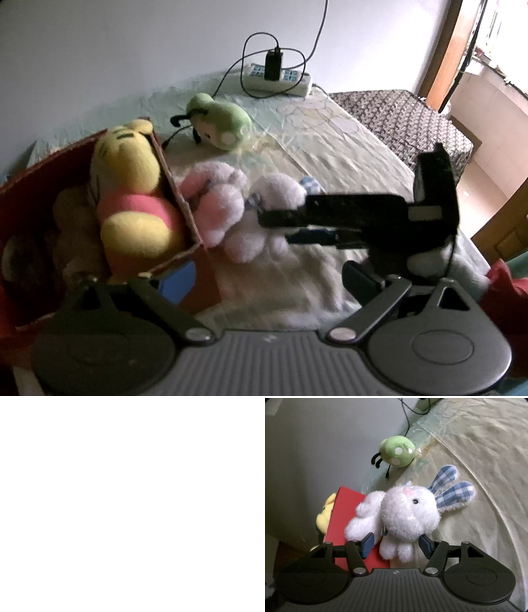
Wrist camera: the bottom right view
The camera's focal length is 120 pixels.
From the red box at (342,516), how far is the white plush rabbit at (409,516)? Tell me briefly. About 6 inches.
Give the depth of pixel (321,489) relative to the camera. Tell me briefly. Roughly 29 inches.
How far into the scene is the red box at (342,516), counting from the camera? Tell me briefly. Depth: 9 inches.
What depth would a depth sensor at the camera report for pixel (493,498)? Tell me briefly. It's 4 inches away.
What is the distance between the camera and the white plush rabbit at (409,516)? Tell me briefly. Its depth is about 5 inches.
